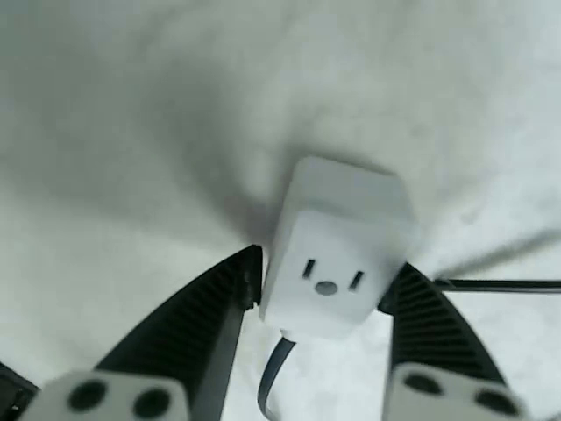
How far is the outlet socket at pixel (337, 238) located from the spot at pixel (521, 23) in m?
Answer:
approx. 0.065 m
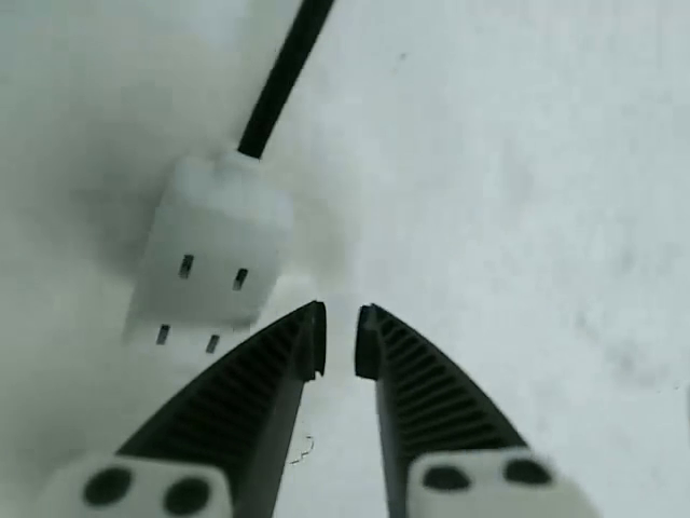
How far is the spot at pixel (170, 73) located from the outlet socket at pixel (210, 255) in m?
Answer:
approx. 0.044 m
